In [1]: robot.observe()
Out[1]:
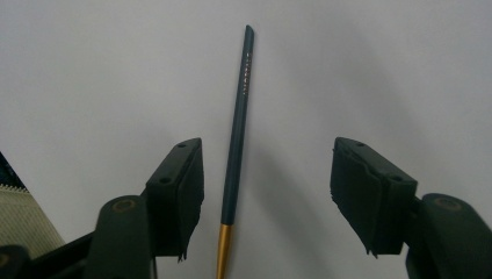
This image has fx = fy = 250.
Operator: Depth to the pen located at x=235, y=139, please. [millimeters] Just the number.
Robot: 142
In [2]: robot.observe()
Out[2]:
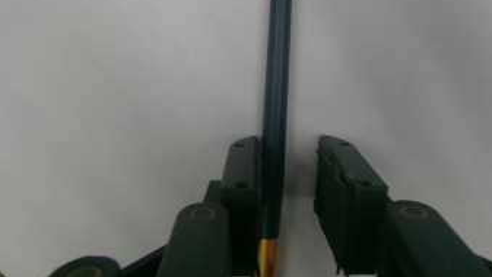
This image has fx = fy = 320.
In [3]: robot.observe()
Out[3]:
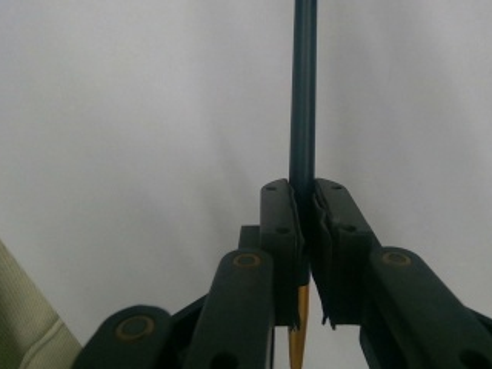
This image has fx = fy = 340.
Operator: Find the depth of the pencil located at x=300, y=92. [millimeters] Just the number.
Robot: 83
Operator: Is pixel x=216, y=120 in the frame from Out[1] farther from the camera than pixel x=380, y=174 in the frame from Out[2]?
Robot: yep
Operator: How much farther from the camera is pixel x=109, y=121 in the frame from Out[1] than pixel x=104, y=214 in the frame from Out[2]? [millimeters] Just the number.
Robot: 29
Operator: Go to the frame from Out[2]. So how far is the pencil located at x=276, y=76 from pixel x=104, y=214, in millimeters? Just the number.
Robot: 80
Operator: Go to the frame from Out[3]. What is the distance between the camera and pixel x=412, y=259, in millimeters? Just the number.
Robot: 67
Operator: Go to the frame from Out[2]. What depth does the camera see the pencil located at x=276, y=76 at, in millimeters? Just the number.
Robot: 99
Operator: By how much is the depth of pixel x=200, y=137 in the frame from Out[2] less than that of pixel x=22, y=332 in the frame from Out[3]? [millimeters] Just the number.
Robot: 134
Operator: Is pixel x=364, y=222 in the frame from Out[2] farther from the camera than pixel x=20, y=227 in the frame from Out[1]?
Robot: nope
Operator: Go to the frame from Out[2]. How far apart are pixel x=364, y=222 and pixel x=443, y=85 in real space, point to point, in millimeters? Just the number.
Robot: 58
